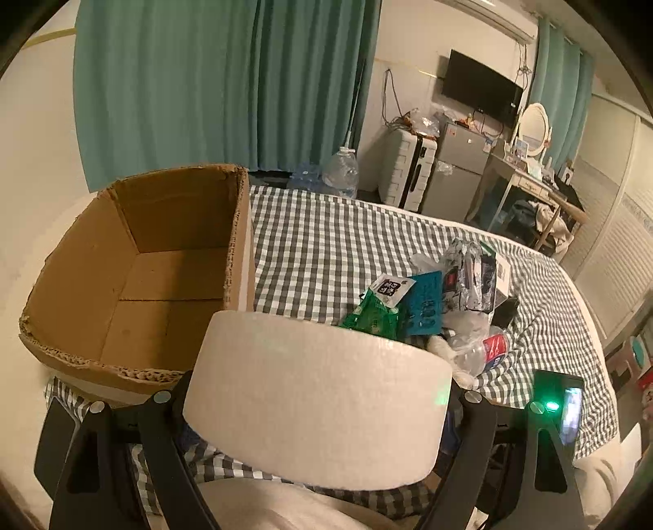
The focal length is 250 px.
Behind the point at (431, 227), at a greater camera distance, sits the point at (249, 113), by 1.12 m.
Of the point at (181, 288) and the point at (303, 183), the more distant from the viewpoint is the point at (303, 183).
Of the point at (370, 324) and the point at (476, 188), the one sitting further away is the point at (476, 188).
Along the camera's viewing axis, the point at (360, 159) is 1.82 m out.
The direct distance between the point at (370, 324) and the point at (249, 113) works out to 1.94 m.
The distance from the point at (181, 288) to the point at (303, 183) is 1.38 m.
